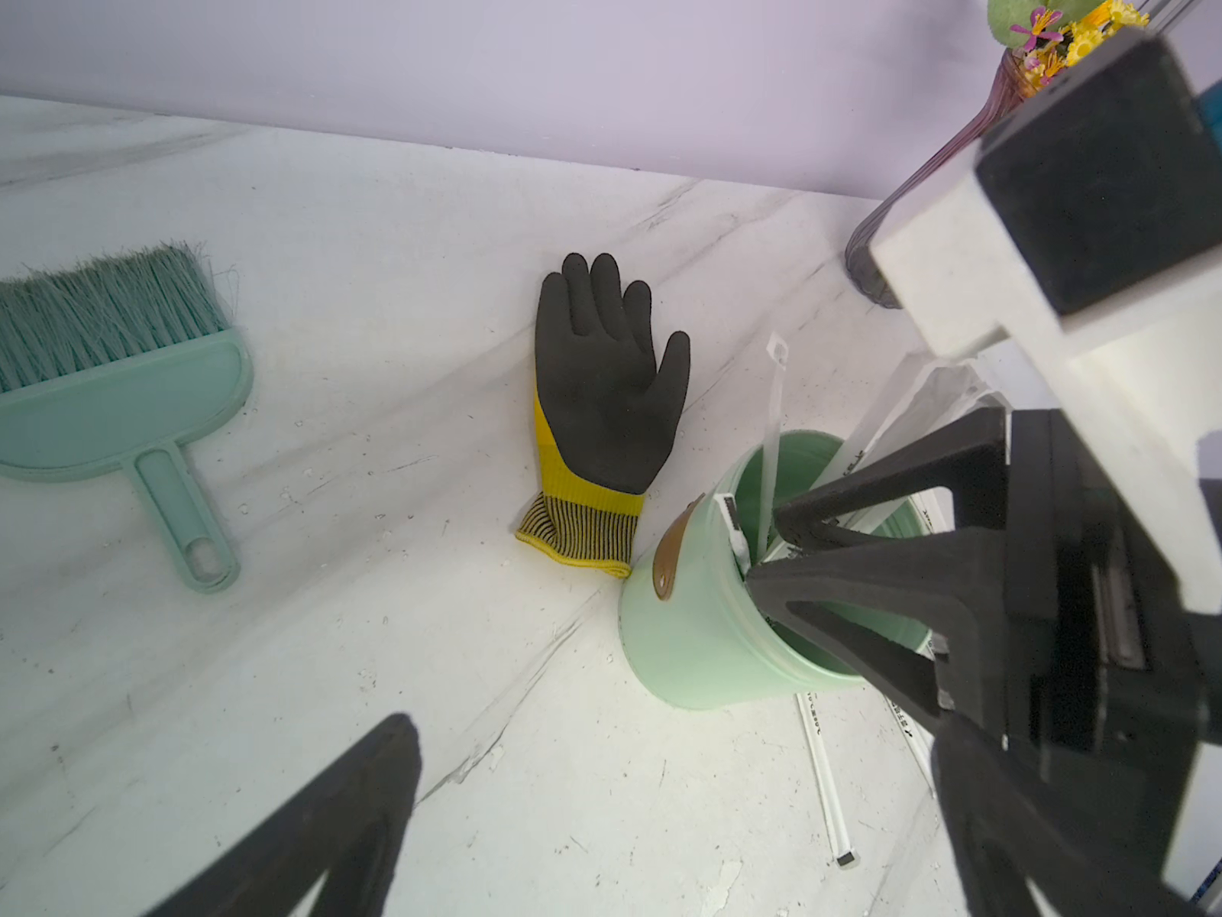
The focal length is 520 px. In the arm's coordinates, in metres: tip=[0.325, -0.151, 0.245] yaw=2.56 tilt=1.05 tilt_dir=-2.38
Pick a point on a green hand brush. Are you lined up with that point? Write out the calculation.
Green hand brush: pixel (95, 371)
Where the gripper would land if lowered straight down: (526, 766)
Gap right in the image ≈ -0.246 m
Gap up in the image ≈ 0.165 m
Image right, in the arm's axes = (cos(yaw), sin(yaw)) = (cos(2.56), sin(2.56)) = (-0.836, 0.549)
Image up, in the arm's axes = (-sin(yaw), cos(yaw)) = (-0.549, -0.836)
Move = gap right × image right + gap up × image up = -0.246 × (-0.836, 0.549) + 0.165 × (-0.549, -0.836) = (0.115, -0.273) m
Target = tip + move = (0.325, -0.151) + (0.115, -0.273) = (0.440, -0.424) m
Distance to move = √(0.115² + (-0.273)²) = 0.296 m
Lined up (within 0.02 m)? 0.296 ≥ 0.02, so no
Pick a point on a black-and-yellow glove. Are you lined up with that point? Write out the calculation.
Black-and-yellow glove: pixel (605, 396)
Where the gripper would land if lowered straight down: (526, 766)
Gap right in the image ≈ 0.020 m
Gap up in the image ≈ 0.217 m
Image right, in the arm's axes = (cos(yaw), sin(yaw)) = (cos(2.56), sin(2.56)) = (-0.836, 0.549)
Image up, in the arm's axes = (-sin(yaw), cos(yaw)) = (-0.549, -0.836)
Move = gap right × image right + gap up × image up = 0.020 × (-0.836, 0.549) + 0.217 × (-0.549, -0.836) = (-0.136, -0.170) m
Target = tip + move = (0.325, -0.151) + (-0.136, -0.170) = (0.189, -0.321) m
Distance to move = √((-0.136)² + (-0.170)²) = 0.218 m
Lined up (within 0.02 m)? 0.218 ≥ 0.02, so no
